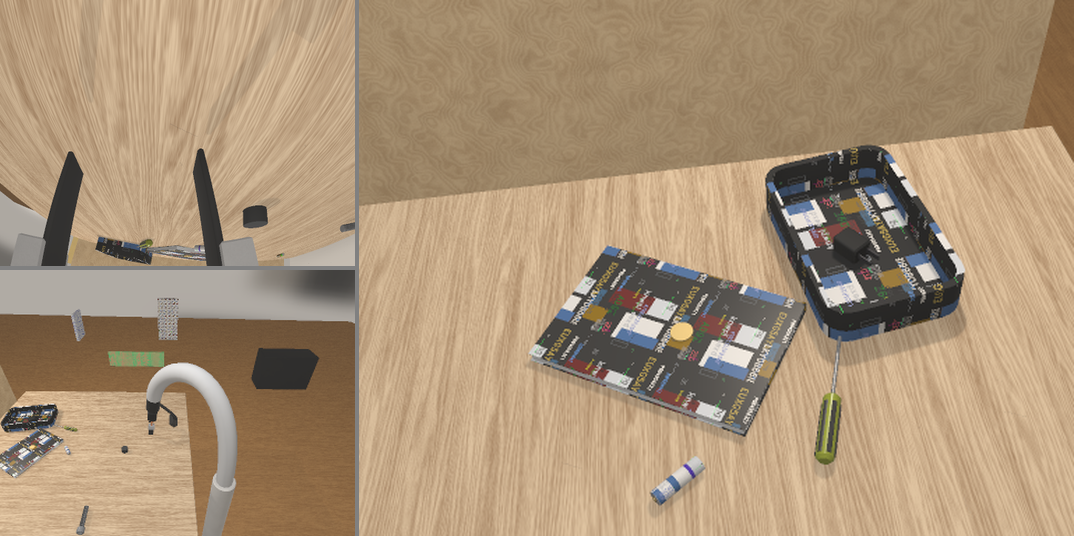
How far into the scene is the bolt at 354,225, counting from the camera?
0.263 m or so.
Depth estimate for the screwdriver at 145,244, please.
Approximately 0.383 m.
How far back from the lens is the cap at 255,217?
It's about 0.188 m away.
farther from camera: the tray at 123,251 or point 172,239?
the tray at 123,251
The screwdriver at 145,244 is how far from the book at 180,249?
Roughly 0.096 m.
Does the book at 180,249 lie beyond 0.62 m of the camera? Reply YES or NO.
NO
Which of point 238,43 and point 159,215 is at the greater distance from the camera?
Probably point 159,215.
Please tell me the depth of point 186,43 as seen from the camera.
0.077 m from the camera.
